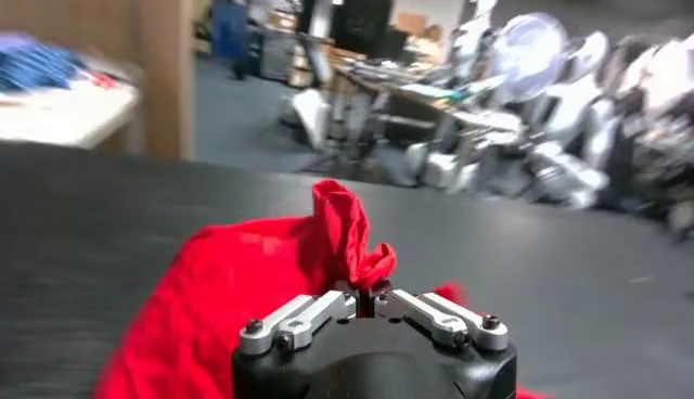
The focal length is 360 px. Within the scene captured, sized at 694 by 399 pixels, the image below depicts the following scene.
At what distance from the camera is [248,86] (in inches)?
196.44

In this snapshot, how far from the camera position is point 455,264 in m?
0.463

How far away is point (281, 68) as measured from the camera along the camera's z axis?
572.8 cm

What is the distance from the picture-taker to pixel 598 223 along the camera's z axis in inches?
28.21

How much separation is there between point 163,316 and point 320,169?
2457 millimetres

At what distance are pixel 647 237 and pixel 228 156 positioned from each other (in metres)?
2.514

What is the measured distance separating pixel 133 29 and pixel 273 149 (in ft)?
6.245

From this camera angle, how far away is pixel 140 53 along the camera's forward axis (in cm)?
115.9

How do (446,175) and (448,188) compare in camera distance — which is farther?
(446,175)

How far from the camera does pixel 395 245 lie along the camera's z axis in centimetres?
47.1

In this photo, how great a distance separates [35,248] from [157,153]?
804mm

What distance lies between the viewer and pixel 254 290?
0.955ft

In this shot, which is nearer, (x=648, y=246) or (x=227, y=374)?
(x=227, y=374)

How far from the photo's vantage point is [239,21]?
6.240m

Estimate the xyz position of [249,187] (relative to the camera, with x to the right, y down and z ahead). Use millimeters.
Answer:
(-145, -20, 528)

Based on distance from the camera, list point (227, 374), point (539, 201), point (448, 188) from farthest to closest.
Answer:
point (539, 201)
point (448, 188)
point (227, 374)

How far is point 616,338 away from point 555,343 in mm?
93

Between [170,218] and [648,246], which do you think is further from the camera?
[648,246]

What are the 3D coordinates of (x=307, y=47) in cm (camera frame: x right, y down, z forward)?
(-39.2, -149.1, 345.3)

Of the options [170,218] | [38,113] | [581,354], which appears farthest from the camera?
[38,113]

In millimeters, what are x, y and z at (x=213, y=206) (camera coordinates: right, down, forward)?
(-173, 7, 458)

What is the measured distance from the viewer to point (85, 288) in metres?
0.296

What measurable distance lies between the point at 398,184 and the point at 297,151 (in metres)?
0.928
